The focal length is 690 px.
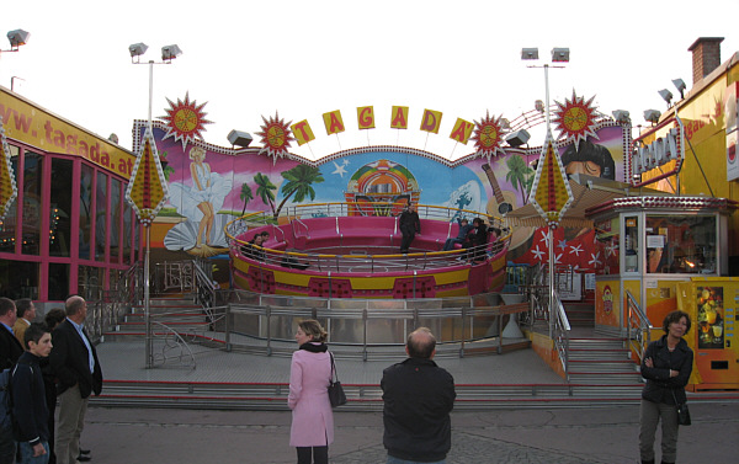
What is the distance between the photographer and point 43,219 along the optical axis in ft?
56.2

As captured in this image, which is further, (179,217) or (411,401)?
(179,217)

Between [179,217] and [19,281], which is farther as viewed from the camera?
[179,217]

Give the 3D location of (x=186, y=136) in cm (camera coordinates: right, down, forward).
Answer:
(-689, -362, 2588)

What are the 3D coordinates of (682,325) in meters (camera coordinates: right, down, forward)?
(3.05, 0.91, 6.68)

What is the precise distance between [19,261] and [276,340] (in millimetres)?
6527

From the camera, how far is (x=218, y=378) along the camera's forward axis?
469 inches

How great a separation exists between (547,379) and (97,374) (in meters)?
8.06

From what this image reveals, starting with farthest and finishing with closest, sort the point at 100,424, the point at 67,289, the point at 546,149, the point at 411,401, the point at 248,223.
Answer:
the point at 248,223 → the point at 67,289 → the point at 546,149 → the point at 100,424 → the point at 411,401

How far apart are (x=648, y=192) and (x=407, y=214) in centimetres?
726

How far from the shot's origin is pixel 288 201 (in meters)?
26.4

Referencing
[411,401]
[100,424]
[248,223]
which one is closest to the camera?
[411,401]

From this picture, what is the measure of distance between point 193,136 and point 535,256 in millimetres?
13626

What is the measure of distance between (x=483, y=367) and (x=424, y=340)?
9041mm

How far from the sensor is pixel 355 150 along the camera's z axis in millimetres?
26562

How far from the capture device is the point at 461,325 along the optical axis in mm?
15500

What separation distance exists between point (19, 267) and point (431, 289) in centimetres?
995

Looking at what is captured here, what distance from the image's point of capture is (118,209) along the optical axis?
68.2 feet

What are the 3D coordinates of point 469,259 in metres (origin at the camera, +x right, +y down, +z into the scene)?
(2.67, 0.72, 18.25)

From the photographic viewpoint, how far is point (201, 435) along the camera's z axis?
355 inches

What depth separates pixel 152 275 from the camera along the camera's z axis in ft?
82.5

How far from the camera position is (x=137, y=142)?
25516 mm

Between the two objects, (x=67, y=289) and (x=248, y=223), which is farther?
(x=248, y=223)
